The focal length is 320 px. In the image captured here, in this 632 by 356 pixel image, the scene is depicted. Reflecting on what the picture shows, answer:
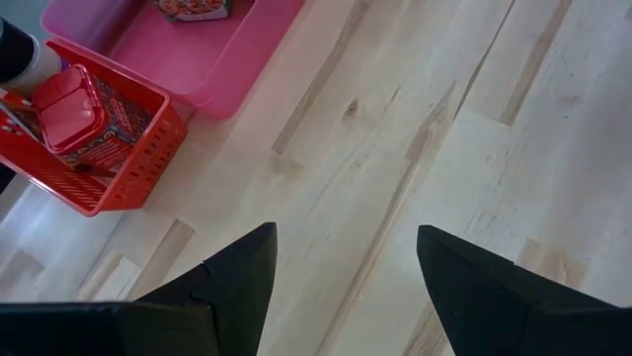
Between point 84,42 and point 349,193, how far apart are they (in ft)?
1.04

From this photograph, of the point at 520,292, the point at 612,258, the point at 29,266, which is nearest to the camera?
the point at 520,292

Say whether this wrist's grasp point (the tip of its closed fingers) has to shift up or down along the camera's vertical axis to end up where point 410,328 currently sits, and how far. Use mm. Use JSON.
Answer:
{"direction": "down", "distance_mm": 92}

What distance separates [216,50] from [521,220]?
321mm

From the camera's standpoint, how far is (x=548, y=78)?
0.27 m

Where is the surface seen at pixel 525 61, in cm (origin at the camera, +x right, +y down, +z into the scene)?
(18.2, -10.4, 27.8)

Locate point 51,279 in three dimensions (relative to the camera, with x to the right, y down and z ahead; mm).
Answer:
(-246, 91, 292)

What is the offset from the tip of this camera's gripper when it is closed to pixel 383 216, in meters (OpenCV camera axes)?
(0.043, 0.010, 0.153)

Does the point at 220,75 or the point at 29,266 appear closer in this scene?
the point at 220,75

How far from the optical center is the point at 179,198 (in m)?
0.29

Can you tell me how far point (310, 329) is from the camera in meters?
0.25

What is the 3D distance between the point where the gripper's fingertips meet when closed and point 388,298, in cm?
16.0

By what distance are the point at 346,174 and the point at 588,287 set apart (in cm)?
19.5

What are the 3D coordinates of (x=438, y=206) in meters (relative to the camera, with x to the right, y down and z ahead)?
(0.097, 0.020, 0.258)

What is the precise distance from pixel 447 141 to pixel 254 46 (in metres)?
0.19

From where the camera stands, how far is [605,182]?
0.800 ft

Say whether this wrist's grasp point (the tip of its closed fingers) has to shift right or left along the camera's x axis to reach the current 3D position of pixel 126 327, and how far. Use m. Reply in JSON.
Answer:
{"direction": "left", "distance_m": 0.032}

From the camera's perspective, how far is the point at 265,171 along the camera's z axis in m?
0.29

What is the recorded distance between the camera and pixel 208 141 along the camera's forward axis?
0.998 ft

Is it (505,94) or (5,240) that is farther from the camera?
(5,240)

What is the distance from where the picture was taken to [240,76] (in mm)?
284

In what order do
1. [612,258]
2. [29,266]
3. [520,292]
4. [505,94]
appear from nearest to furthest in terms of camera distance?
[520,292] → [612,258] → [505,94] → [29,266]

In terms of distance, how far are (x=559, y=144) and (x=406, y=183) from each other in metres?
0.13

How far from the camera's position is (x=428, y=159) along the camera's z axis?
0.882ft

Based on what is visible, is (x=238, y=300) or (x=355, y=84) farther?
(x=355, y=84)

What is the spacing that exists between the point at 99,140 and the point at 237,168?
4.22 inches

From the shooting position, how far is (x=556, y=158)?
254mm
